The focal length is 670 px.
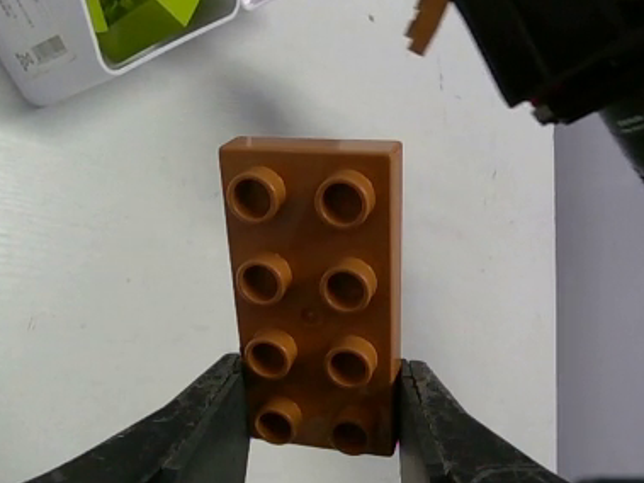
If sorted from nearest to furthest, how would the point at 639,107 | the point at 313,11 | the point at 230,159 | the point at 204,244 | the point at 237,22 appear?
1. the point at 230,159
2. the point at 639,107
3. the point at 204,244
4. the point at 237,22
5. the point at 313,11

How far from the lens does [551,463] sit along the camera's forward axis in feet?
2.498

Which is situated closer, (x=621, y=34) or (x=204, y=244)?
(x=621, y=34)

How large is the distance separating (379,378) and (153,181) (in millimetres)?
287

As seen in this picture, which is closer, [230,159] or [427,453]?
[427,453]

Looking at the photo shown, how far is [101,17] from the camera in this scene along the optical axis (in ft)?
1.098

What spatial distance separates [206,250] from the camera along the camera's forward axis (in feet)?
1.346

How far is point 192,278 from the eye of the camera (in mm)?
401

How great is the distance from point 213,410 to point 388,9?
0.538 metres

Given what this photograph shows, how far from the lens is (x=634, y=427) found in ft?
2.528

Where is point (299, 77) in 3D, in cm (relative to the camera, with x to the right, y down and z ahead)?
(-1.5, -11.7, 49.3)

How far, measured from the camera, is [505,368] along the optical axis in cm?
69.4

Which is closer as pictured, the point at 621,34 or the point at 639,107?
the point at 621,34

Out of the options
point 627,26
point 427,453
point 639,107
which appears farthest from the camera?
point 639,107

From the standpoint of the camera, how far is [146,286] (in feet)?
1.236

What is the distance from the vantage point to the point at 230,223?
0.124m

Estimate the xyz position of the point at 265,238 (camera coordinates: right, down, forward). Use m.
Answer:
(-0.010, 0.000, 0.124)

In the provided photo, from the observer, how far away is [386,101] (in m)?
0.574

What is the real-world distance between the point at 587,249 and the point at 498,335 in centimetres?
24.4

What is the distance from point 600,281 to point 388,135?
16.59 inches

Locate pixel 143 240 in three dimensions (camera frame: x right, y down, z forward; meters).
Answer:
(-0.099, 0.000, 0.378)

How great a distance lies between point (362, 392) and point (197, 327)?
28.2 centimetres

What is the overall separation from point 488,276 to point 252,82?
1.139ft
